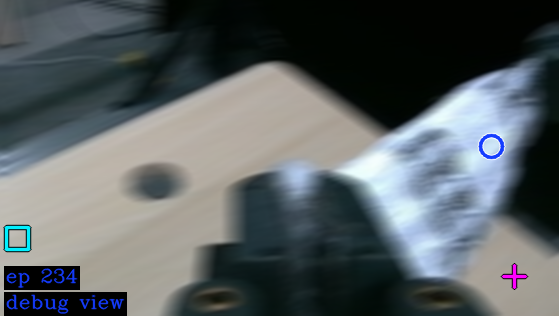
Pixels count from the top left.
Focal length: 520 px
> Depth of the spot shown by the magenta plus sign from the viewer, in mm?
484
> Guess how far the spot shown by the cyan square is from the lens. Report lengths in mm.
416
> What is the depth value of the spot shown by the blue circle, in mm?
157
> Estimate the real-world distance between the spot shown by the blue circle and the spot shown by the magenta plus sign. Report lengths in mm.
379
